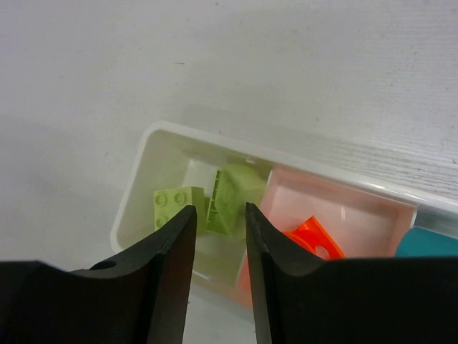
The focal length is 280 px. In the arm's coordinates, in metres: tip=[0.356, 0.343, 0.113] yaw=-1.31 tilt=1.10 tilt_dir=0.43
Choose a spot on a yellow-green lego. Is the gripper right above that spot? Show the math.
Yellow-green lego: pixel (170, 201)
Going straight down, the gripper lands at: (257, 217)
Error right in the image ≈ -0.050 m
Error up in the image ≈ 0.010 m
Image right, in the arm's axes = (cos(yaw), sin(yaw)) = (cos(-1.31), sin(-1.31)) = (0.258, -0.966)
Image up, in the arm's axes = (-sin(yaw), cos(yaw)) = (0.966, 0.258)
Move = error right × image right + error up × image up = -0.050 × (0.258, -0.966) + 0.010 × (0.966, 0.258) = (-0.003, 0.051) m
Goal = tip + move = (0.356, 0.343) + (-0.003, 0.051) = (0.353, 0.394) m
Distance to move = √((-0.003)² + 0.051²) = 0.051 m
Lined up (within 0.02 m)? 0.051 ≥ 0.02, so no
